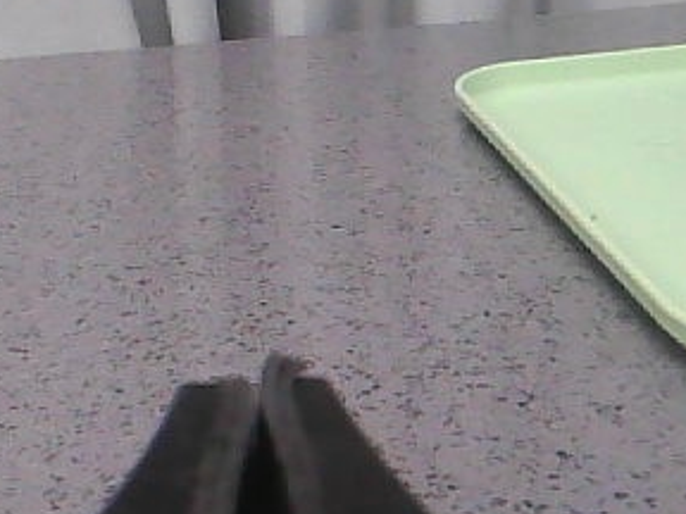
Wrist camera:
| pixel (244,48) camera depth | 63.0 cm |
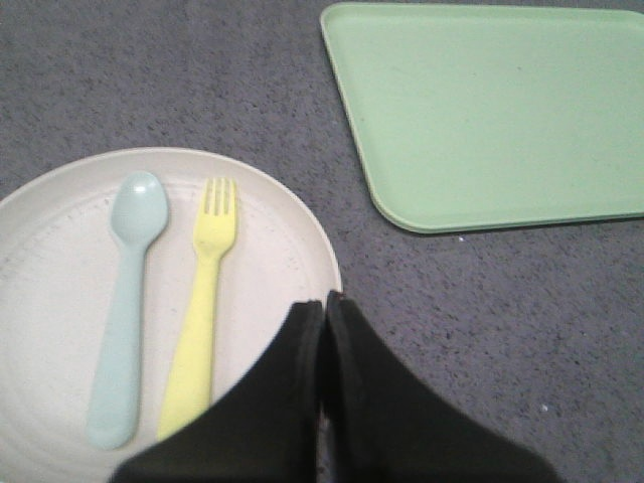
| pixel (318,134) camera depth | 37.6 cm |
